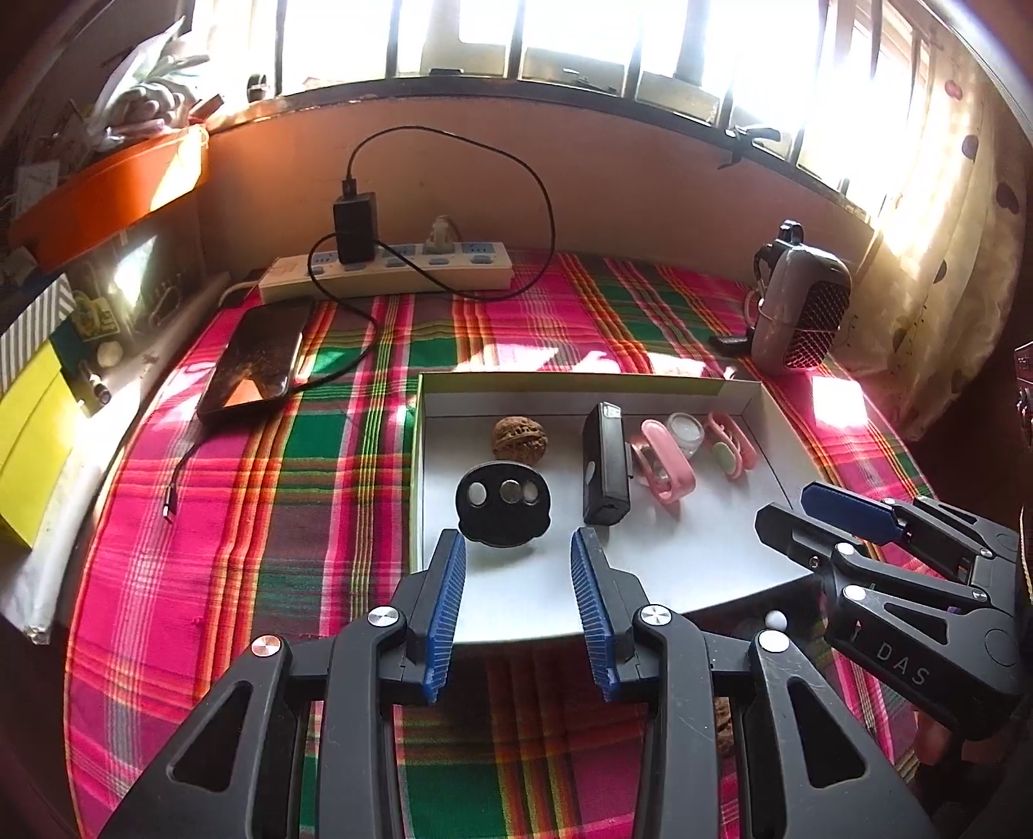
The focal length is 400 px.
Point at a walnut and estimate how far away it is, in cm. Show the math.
Pixel: (518, 438)
Edge pixels: (492, 433), (547, 445)
Size in the image = √((547 - 492)² + (445 - 433)²) = 56 px
Physical size ≈ 3.0 cm
Depth = focal length × physical size / size in the image = 400 × 3.0 / 56 = 21.4 cm
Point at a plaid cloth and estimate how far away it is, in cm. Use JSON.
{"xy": [270, 546], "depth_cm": 17.2}
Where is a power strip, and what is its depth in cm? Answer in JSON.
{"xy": [478, 266], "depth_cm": 35.2}
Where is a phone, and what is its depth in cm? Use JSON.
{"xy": [252, 377], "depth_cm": 23.6}
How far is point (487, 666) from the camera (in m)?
0.149
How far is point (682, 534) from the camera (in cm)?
20.3
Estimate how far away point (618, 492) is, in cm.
18.6
